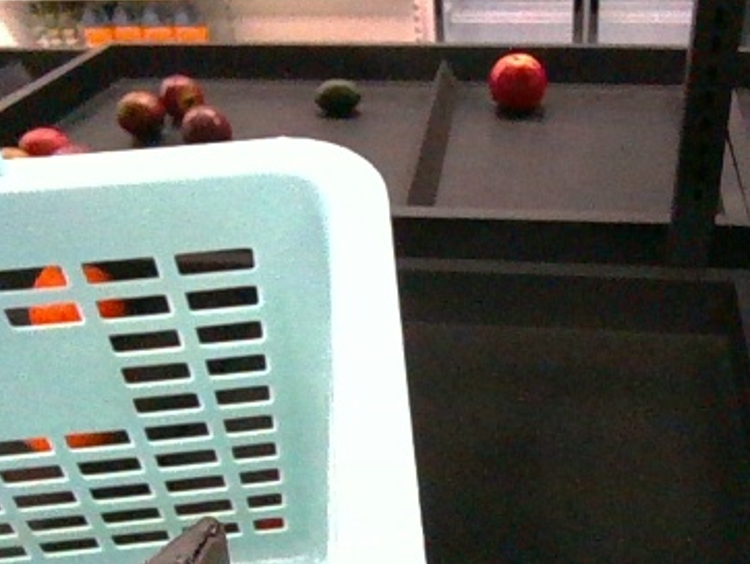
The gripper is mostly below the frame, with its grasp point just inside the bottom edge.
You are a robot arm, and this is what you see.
By how much, and which way, is the basket seen at (286, 446) off to the side of the gripper (inches)? Answer in a sentence. For the fingers to line up with the basket seen at (286, 446), the hand should shift 3.6 inches left.
How far ahead of the fingertips is the basket seen at (286, 446), measured along the gripper's pointing direction (inches)? Answer in a sentence. The basket seen at (286, 446) lies ahead of the gripper tips, along the gripper axis, by 7.5 inches.
